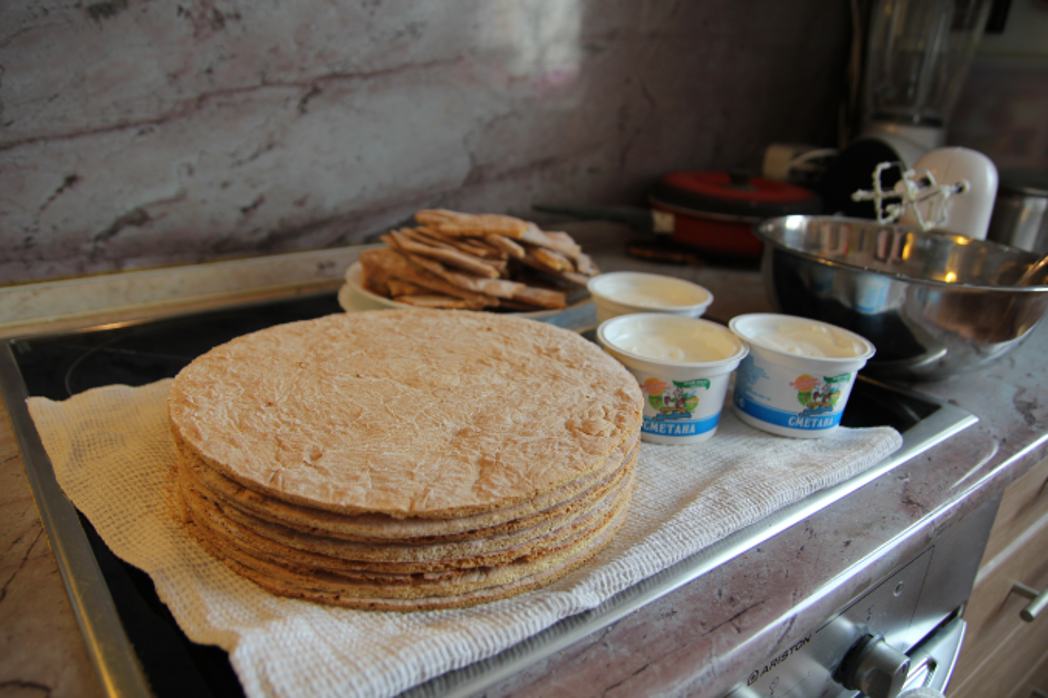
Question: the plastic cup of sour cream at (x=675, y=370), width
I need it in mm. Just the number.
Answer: 85

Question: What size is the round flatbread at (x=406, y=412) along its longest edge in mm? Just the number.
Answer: 239

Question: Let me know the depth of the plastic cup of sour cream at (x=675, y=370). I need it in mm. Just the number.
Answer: 464

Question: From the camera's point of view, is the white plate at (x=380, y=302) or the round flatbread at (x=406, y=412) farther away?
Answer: white plate

